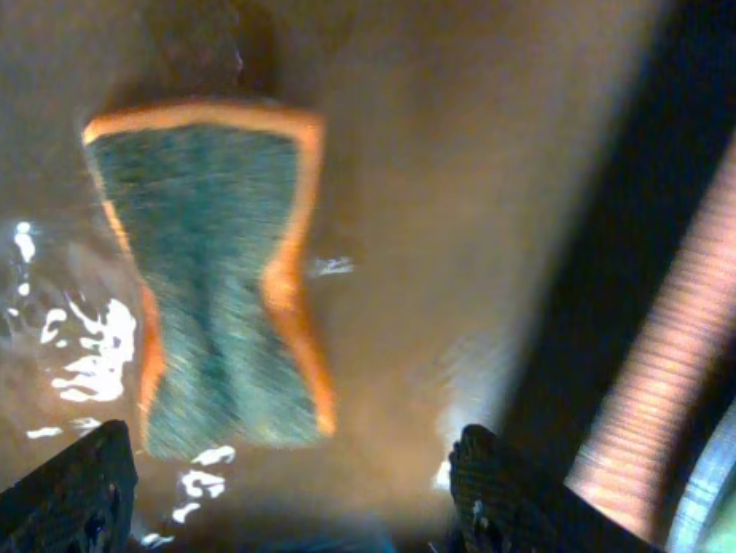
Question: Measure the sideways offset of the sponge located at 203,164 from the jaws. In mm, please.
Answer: Just about 20 millimeters left.

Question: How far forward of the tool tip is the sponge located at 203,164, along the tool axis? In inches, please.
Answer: Around 1.8 inches to go.

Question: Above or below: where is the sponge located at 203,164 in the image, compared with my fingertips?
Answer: The sponge located at 203,164 appears above the fingertips in the image.

